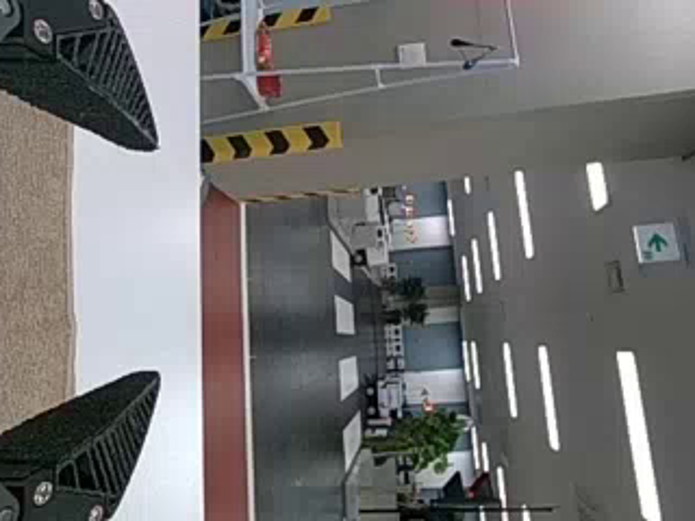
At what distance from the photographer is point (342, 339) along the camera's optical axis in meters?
7.169

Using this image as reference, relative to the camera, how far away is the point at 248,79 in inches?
76.05

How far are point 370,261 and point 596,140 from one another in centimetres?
700.1

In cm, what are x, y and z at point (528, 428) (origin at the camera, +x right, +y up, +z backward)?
(280.4, -260.6, -730.9)

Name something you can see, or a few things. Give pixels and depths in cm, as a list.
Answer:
- towel (9, 250): 28.0 cm

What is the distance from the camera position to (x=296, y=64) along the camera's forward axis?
2274 mm

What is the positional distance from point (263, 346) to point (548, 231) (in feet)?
12.309

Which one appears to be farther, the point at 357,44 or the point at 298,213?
the point at 298,213

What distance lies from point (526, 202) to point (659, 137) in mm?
4038

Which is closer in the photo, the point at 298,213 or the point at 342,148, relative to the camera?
the point at 342,148

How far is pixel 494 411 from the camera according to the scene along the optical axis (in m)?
9.352

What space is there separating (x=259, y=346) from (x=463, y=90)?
7.479ft

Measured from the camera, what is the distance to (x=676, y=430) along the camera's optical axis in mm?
3106

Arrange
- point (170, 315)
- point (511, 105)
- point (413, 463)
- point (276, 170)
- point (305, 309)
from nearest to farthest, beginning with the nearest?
point (170, 315)
point (511, 105)
point (276, 170)
point (305, 309)
point (413, 463)

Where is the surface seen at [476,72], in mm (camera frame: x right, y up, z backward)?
(550, 802, -2006)

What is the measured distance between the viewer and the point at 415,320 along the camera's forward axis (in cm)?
1044.3

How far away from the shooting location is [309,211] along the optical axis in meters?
5.657

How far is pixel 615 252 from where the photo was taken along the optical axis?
378.8 centimetres
